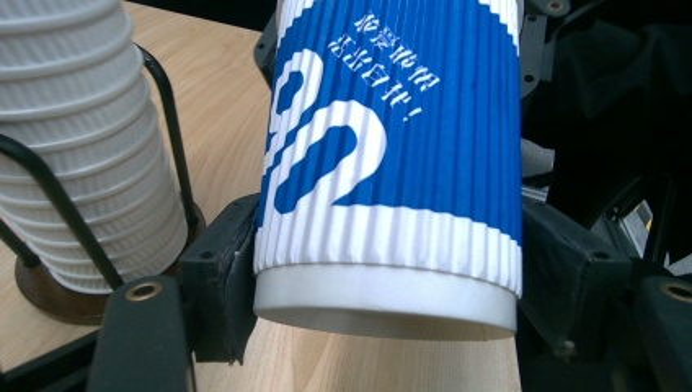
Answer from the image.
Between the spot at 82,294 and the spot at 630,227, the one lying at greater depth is the spot at 630,227.
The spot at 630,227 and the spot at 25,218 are 1722 millimetres apart.
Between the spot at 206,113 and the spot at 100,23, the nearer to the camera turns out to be the spot at 100,23.
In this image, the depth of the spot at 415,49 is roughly 61 millimetres.
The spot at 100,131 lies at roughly 144 millimetres from the camera.
